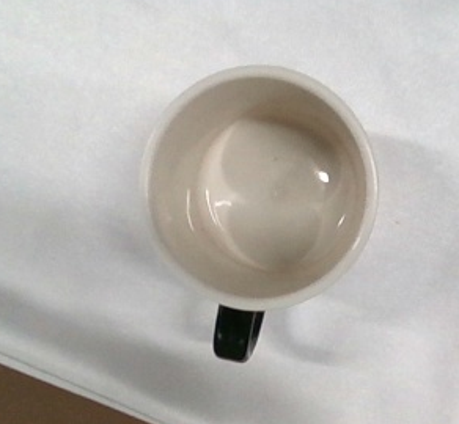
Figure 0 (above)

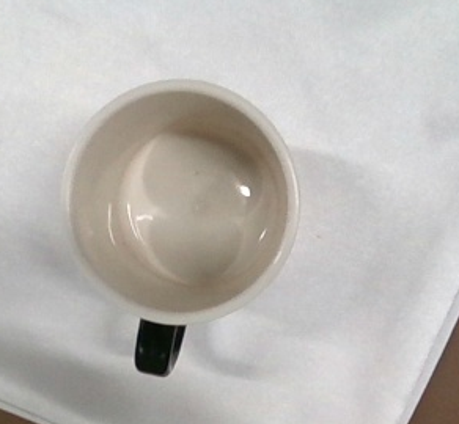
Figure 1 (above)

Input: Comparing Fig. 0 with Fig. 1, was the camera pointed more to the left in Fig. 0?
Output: yes
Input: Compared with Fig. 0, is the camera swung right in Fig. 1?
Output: yes
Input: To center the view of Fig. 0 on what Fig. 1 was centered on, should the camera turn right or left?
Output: right
